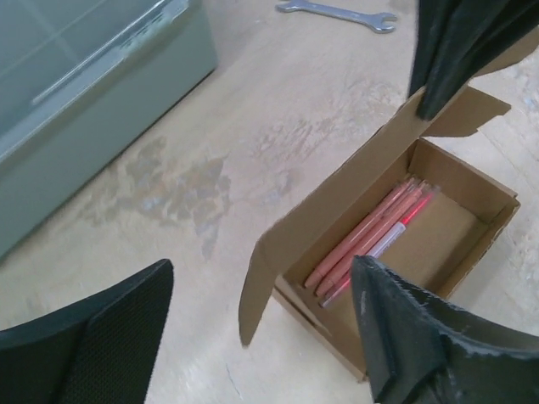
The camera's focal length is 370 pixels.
Input: If you stood opposite the camera facing the lens, which side is the box at (441, 246) on, right or left?
Output: Left.
Input: If the two vertical halves of the frame changed places, would the wrench at (372, 19) be found to the left of the centre line?
Output: Yes.
Input: If air were blown at the box at (441, 246) from the photo's middle outward, which way would the box at (441, 246) be pushed, right or left?
Output: Right.
